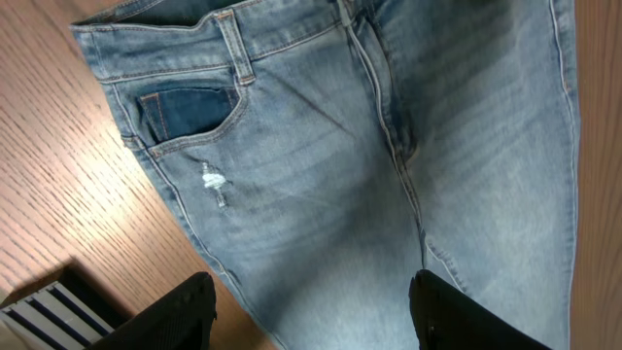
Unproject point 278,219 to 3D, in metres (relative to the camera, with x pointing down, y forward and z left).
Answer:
(0.044, 0.322, 0.036)

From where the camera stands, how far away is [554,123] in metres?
0.362

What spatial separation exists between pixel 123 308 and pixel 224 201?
0.158m

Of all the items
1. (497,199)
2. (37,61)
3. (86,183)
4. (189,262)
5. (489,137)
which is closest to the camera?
(37,61)

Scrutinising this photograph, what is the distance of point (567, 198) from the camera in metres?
0.415

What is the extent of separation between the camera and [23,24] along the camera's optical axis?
216 mm

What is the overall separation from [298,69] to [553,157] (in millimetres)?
336

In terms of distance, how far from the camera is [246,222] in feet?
1.032

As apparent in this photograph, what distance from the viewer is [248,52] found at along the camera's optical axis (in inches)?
9.36

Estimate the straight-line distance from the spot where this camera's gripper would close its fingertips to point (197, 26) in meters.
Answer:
0.207

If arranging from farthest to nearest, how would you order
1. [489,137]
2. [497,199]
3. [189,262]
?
[497,199]
[489,137]
[189,262]

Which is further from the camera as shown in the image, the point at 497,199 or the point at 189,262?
the point at 497,199

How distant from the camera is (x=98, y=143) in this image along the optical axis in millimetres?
256

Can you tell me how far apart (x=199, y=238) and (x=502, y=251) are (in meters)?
0.387

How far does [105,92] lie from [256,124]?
0.115 metres

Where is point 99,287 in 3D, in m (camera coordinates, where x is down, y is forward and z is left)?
(0.109, 0.305, 0.209)

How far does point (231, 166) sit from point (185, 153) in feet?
0.136

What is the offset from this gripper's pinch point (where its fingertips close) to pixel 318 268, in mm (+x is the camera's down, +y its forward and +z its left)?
(72, 263, -7)

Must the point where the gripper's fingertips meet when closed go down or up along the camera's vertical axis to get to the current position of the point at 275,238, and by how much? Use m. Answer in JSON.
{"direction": "down", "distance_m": 0.032}

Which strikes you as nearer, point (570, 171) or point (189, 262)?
point (189, 262)

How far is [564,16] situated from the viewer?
313 millimetres

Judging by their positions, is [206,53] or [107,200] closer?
[206,53]

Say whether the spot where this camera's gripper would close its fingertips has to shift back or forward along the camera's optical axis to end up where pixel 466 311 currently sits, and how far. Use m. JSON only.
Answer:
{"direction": "back", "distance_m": 0.029}

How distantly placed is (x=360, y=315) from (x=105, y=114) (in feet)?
1.169

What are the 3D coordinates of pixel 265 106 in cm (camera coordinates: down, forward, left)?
(-5.8, 26.5, 4.0)

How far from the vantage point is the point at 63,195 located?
265mm

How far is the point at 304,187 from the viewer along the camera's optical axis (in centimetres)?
31.5
